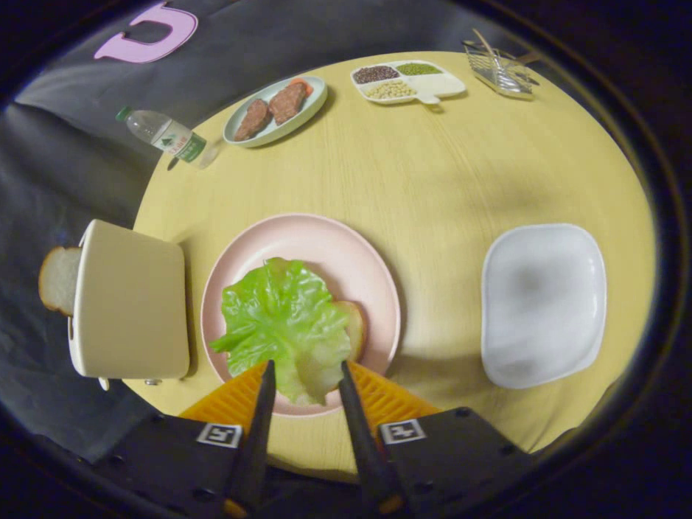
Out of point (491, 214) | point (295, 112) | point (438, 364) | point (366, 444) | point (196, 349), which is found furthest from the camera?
point (295, 112)

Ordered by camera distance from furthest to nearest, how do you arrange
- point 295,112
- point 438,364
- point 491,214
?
point 295,112, point 491,214, point 438,364

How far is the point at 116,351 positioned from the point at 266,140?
14.68 inches

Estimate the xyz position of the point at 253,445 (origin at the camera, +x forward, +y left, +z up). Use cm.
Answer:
(5.6, 2.9, -7.6)

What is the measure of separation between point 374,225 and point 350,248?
4.3cm

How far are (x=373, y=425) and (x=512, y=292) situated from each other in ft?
0.523

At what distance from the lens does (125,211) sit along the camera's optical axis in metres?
0.575

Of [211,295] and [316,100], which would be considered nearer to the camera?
[211,295]

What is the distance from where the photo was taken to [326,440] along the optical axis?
0.169 m

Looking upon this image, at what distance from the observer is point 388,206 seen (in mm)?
232

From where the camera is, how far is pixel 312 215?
0.212 m

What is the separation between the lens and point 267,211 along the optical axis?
28.5 cm

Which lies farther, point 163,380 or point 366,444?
point 163,380

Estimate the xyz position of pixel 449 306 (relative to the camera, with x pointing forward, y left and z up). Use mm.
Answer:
(185, -87, -43)

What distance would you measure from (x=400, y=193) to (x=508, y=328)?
0.174 m

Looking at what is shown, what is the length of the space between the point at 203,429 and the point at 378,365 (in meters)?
0.141

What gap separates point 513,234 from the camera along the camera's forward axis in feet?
0.565

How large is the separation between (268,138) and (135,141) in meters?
0.703

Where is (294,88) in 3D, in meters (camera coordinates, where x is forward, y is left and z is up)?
(0.322, 0.075, 0.354)

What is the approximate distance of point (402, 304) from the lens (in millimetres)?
199

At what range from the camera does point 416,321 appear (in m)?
0.190

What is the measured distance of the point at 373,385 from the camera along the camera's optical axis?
0.111 m

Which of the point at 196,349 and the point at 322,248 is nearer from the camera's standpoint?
the point at 322,248
